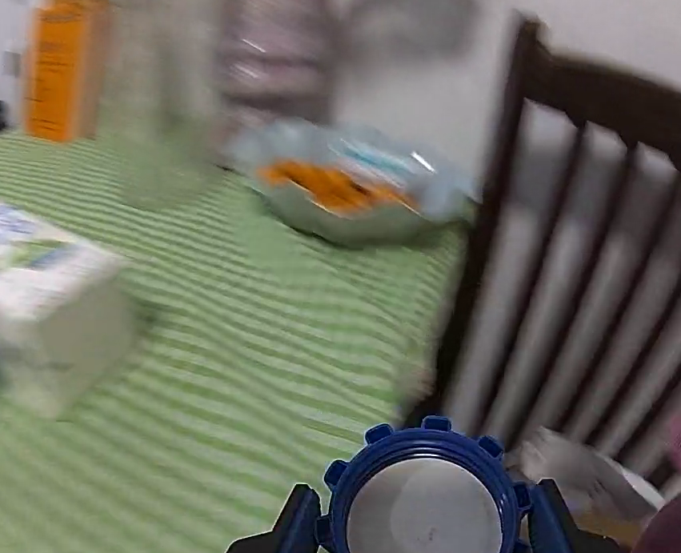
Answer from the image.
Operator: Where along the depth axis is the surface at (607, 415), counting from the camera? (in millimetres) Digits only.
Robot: 515
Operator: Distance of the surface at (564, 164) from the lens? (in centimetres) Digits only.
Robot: 43.5
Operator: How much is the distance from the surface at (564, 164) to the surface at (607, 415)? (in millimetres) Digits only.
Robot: 309
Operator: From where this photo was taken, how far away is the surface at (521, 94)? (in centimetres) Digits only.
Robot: 41.2
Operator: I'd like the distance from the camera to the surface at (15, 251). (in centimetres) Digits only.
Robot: 25.5
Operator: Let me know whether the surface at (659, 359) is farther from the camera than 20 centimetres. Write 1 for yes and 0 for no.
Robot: 1
